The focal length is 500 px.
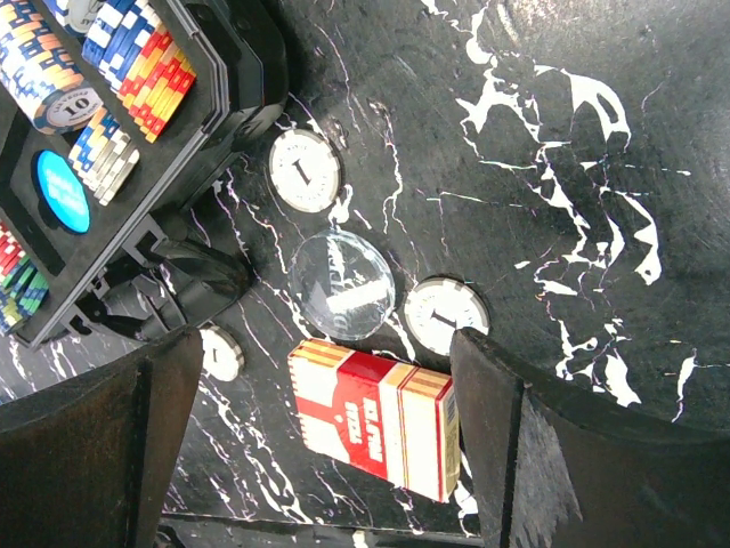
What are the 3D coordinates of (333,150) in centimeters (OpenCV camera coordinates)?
(-1.4, -5.6, 22.4)

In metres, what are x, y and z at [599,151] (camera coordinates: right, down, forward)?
(0.080, -0.042, 0.172)

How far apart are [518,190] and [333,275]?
0.099 metres

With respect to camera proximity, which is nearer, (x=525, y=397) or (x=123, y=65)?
(x=525, y=397)

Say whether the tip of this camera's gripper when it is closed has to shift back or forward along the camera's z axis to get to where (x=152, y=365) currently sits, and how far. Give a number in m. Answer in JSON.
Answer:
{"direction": "back", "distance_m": 0.038}

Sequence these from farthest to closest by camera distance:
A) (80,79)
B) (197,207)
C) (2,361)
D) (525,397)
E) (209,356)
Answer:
(2,361), (209,356), (197,207), (80,79), (525,397)

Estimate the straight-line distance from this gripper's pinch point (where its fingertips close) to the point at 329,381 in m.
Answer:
0.116

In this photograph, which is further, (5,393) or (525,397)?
(5,393)

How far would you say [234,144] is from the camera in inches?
8.45

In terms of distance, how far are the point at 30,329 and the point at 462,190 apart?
336 mm

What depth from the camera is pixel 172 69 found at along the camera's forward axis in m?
0.178

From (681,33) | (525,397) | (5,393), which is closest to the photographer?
(525,397)

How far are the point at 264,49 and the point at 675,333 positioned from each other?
0.615 feet

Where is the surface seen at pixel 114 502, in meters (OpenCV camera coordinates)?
(-0.048, 0.044, 0.092)

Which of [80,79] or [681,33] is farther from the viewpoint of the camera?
[80,79]

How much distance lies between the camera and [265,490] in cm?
38.3

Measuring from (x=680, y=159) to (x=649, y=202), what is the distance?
0.016 m

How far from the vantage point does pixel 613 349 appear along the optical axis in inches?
7.79

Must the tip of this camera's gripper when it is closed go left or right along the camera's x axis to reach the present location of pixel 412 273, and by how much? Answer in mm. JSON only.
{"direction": "right", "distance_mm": 34}

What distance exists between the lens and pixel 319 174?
0.229 m

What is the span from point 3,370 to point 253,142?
1.820 ft

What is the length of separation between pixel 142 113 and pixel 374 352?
0.515 feet

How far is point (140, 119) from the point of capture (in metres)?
0.188

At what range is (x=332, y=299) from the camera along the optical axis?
0.830 ft

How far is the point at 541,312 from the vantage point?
0.207 meters

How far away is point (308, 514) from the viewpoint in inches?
14.38

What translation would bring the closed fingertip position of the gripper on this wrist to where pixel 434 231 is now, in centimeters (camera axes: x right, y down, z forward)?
(4.3, -3.8, 6.7)
